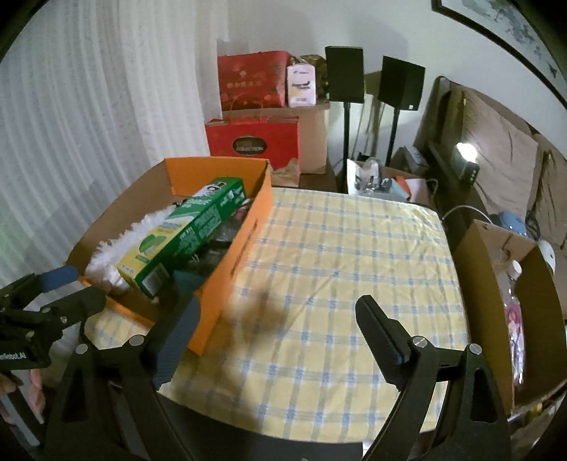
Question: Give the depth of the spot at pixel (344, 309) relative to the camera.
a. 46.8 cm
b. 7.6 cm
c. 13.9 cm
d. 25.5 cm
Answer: d. 25.5 cm

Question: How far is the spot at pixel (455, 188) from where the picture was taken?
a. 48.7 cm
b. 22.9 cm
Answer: a. 48.7 cm

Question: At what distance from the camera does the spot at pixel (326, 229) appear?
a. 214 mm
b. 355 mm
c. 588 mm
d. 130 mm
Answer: b. 355 mm

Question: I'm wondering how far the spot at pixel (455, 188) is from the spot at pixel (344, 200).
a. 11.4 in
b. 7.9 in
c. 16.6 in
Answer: c. 16.6 in

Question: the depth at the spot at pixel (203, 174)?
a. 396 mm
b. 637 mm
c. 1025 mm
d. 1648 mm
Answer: a. 396 mm

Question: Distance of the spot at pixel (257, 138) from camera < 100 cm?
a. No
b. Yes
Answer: b. Yes

